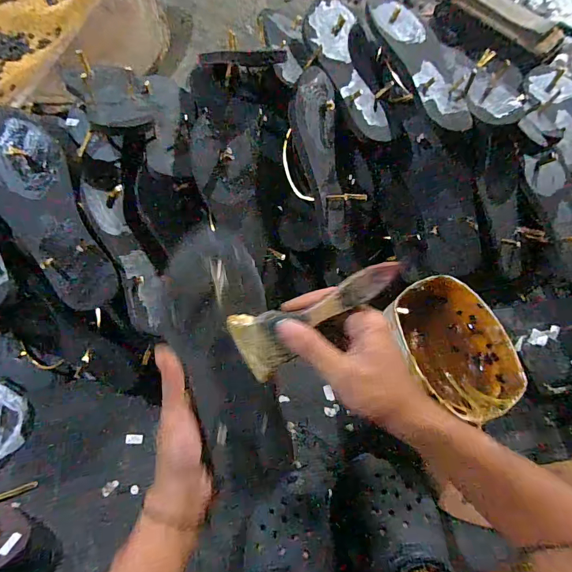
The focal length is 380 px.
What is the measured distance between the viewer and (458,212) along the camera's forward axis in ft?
1.758

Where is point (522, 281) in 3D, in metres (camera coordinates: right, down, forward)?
(0.365, -0.006, 0.577)

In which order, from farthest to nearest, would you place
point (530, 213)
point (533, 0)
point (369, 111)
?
point (533, 0)
point (530, 213)
point (369, 111)

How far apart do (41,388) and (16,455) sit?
9.1cm

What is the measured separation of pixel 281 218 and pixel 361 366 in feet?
0.876

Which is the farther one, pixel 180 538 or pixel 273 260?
pixel 273 260

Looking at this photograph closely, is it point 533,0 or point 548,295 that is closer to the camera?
point 548,295

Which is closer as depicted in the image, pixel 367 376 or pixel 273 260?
pixel 367 376

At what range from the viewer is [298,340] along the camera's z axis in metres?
0.302

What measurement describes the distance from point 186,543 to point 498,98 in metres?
0.617

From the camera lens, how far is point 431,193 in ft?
1.748

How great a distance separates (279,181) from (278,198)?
23 mm

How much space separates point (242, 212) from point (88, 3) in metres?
0.538

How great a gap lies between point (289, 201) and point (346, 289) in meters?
0.234

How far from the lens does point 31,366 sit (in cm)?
56.9

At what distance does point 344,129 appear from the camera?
498 mm

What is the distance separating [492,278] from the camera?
22.51 inches

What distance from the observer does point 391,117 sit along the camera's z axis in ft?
1.648

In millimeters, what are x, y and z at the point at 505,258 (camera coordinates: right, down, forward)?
(334, -41, 571)

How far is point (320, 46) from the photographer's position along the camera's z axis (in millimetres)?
522

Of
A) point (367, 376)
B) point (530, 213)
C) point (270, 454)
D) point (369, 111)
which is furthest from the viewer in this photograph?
point (530, 213)

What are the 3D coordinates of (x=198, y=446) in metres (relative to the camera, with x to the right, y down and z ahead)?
(-0.075, 0.138, 0.327)

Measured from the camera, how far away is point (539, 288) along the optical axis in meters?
0.573
